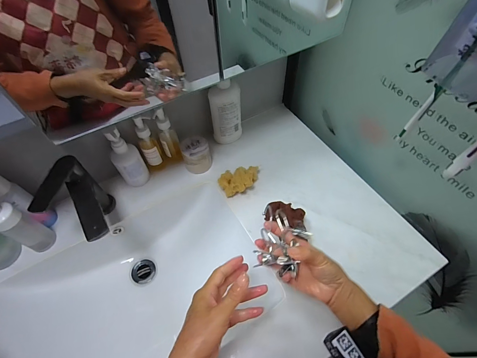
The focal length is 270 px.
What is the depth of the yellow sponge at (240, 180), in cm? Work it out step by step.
Edge pixels: (218, 184), (259, 170)
Real span ≈ 9.9 cm
Apparent span = √((259 - 218)² + (184 - 170)²) = 43 px
Distance = focal length × real span / apparent span = 270 × 9.9 / 43 = 62.2 cm
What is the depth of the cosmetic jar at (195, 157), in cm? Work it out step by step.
Edge pixels: (191, 136), (201, 173)
Real span ≈ 9.3 cm
Apparent span = √((201 - 191)² + (173 - 136)²) = 38 px
Distance = focal length × real span / apparent span = 270 × 9.3 / 38 = 66.1 cm
